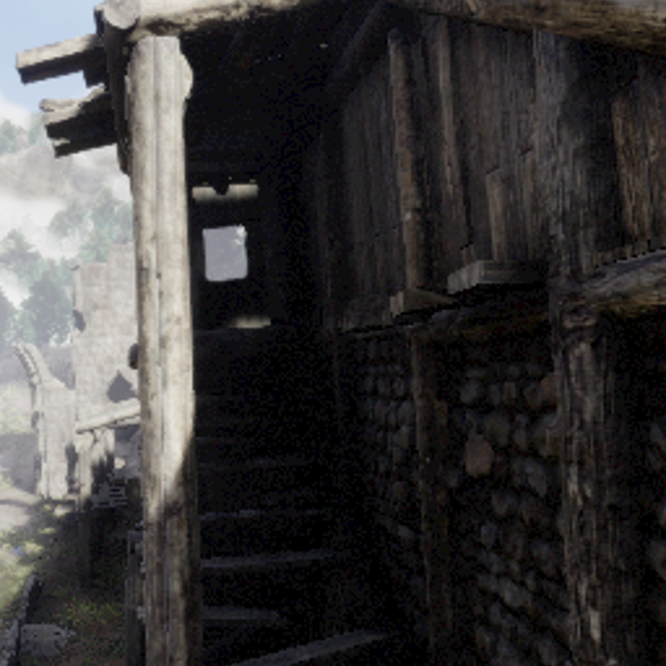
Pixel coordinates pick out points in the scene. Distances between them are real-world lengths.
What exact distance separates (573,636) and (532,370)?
147cm

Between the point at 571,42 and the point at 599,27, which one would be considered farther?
the point at 571,42

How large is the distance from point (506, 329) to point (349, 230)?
3.86 m

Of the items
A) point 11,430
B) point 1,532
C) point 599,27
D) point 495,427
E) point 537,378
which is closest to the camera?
point 599,27

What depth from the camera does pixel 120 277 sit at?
36261mm

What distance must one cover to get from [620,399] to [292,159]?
7.83 m

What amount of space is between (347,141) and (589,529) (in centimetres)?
546

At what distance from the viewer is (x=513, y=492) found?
544 centimetres

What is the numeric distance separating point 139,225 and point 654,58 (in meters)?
3.86

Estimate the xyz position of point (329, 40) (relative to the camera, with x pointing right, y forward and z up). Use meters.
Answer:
(-0.11, 9.10, 3.18)

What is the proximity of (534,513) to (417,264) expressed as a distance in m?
2.21

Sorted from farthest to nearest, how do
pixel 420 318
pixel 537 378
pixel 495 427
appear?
pixel 420 318
pixel 495 427
pixel 537 378

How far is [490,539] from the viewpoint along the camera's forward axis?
565 cm

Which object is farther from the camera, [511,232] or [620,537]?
[511,232]

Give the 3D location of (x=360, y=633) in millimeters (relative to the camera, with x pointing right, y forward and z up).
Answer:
(178, 7787, -2722)

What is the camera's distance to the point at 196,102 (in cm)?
882

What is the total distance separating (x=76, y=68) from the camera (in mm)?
7302

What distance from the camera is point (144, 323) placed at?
635 cm

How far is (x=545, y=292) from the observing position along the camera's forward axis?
15.2 feet

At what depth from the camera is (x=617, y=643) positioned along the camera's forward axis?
4078 mm

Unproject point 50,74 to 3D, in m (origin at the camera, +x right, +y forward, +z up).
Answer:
(-2.59, 7.22, 2.37)

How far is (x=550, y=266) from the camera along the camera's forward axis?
448cm

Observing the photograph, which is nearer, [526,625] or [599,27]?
[599,27]
